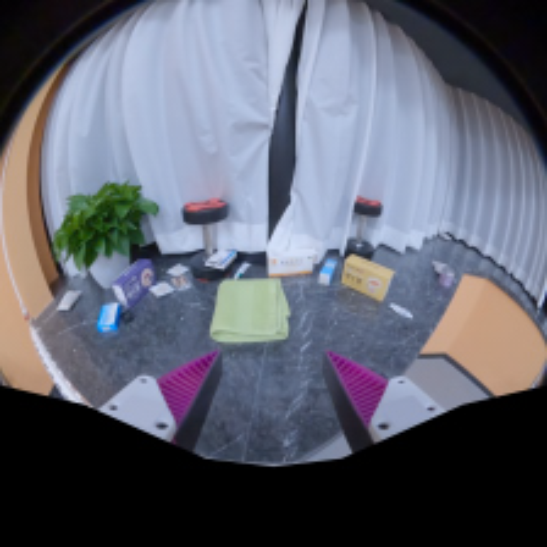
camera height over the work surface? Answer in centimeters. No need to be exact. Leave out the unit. 43
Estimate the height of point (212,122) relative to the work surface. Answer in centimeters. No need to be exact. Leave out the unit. 53
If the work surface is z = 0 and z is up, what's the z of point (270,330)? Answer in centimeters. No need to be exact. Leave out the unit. 3
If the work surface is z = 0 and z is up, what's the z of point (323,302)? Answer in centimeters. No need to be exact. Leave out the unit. 0
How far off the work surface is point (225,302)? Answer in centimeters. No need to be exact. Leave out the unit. 5
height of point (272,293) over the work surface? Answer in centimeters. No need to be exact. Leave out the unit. 6
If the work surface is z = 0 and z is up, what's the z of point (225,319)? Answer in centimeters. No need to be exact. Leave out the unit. 4
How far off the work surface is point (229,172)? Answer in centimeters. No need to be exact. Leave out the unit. 37
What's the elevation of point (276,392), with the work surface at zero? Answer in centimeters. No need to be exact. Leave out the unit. 0
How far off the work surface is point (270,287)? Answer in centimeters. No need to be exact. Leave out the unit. 7
